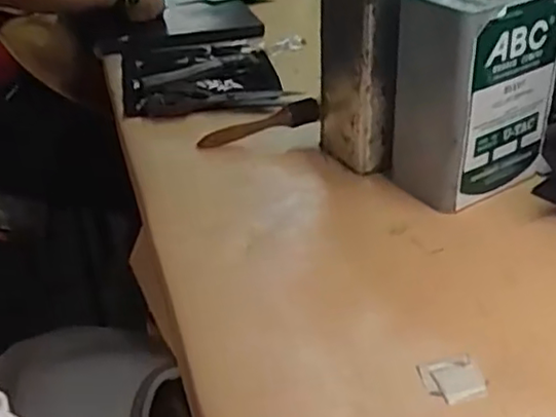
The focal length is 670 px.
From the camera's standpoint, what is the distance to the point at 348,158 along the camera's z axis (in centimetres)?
82.1

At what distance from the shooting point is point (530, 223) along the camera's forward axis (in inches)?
28.46

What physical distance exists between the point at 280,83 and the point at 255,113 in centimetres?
9.9

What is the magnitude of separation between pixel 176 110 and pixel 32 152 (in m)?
0.337

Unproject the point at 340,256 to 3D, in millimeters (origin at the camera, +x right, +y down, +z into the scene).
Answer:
(64, 49, 678)

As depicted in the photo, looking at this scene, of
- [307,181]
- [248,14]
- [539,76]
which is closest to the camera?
[539,76]

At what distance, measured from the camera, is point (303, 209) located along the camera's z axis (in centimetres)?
74.9

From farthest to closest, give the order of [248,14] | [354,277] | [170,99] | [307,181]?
1. [248,14]
2. [170,99]
3. [307,181]
4. [354,277]

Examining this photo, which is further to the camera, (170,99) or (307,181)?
(170,99)

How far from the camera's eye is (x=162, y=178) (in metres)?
0.839

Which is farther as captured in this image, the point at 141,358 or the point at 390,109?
the point at 141,358

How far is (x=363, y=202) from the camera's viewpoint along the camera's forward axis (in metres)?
0.768

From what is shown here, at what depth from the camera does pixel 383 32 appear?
0.697 meters

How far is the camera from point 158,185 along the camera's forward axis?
0.828 m

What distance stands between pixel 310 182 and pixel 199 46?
0.461 meters

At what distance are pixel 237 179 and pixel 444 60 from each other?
0.915ft

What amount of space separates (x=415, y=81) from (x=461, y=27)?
0.088m

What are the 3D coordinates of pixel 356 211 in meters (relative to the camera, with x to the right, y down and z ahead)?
(0.088, 0.003, 0.748)

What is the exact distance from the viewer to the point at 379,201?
0.771 m

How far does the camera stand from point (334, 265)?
667 millimetres

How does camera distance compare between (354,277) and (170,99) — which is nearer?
(354,277)

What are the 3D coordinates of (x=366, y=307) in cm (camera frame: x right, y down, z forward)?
(8.3, 9.3, 62.5)

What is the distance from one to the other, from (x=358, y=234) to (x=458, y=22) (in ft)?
0.775
